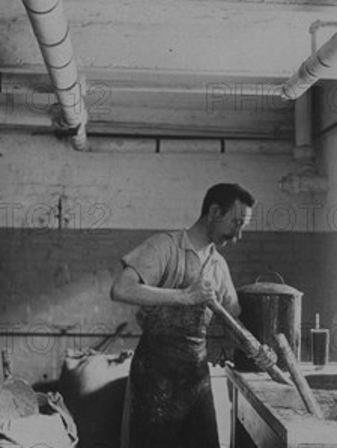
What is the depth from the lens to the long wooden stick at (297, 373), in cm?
337.3
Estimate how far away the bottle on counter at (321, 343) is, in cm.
467.2
